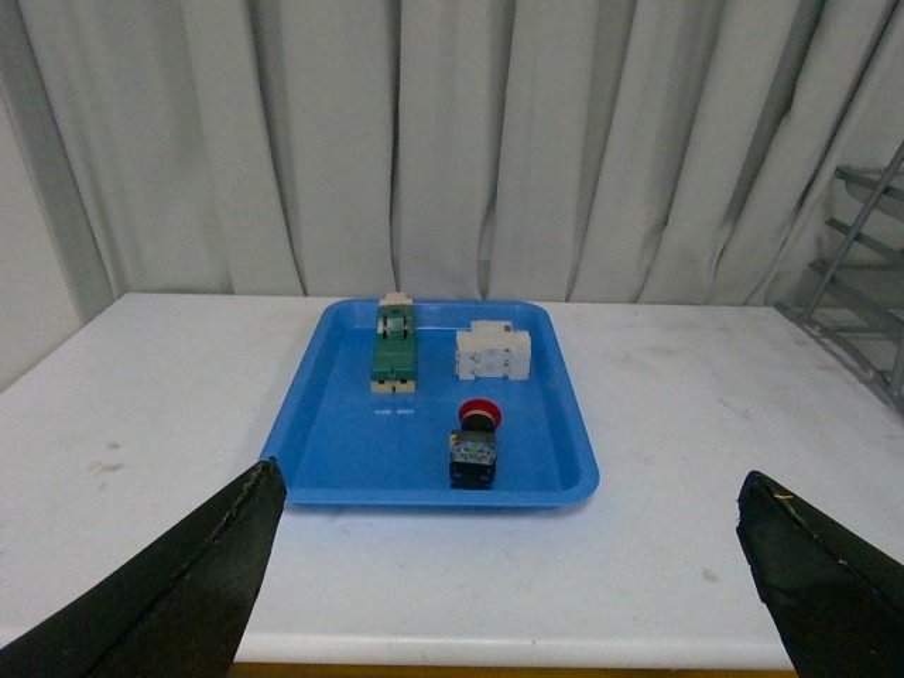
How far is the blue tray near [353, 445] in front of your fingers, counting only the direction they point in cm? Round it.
31cm

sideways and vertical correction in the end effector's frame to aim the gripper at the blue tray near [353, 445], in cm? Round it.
9cm left, then 25cm down

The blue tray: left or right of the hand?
left

